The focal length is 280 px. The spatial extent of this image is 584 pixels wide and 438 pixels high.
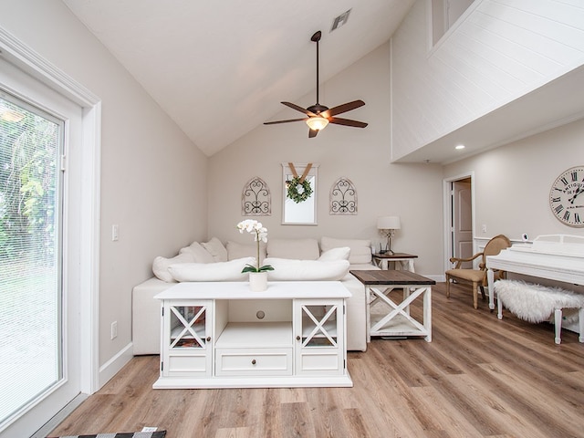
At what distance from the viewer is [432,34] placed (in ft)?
12.6

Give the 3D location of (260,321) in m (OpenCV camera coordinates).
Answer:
(-0.27, 0.88, 2.40)

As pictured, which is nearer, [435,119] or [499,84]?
[499,84]

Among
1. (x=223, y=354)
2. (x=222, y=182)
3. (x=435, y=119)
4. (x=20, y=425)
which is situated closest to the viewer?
(x=20, y=425)

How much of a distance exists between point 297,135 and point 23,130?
4269 millimetres

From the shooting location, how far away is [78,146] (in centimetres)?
182

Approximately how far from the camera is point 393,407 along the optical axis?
1715mm

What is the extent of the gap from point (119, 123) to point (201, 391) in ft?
6.74

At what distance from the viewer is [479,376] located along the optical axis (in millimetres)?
2062

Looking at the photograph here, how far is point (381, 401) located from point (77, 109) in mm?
2703

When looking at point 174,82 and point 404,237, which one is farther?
point 404,237

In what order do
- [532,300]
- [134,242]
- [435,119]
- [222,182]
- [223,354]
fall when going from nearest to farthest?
1. [223,354]
2. [134,242]
3. [532,300]
4. [435,119]
5. [222,182]

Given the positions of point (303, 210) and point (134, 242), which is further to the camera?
point (303, 210)

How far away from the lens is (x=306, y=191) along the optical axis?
5.01m

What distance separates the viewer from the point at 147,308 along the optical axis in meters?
2.31

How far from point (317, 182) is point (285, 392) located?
392 cm

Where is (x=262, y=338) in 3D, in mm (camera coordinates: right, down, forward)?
(-218, 884, 2059)

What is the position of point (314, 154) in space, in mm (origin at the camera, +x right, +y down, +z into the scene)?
(425, -1222, 5309)

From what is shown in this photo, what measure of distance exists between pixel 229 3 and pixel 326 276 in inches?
91.5

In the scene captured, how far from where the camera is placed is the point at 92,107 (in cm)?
186

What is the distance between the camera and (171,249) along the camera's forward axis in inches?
126

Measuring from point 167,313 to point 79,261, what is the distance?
65 cm

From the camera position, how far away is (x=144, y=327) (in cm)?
233
